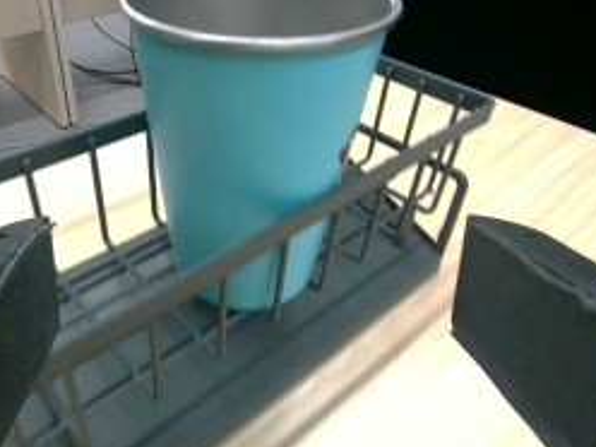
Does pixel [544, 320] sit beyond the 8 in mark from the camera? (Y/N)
N
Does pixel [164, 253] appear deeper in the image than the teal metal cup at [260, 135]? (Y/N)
Y
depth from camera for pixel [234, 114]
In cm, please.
14.4 cm
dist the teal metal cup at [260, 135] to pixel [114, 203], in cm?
20.7 cm
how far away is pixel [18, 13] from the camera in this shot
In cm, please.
135.5 cm
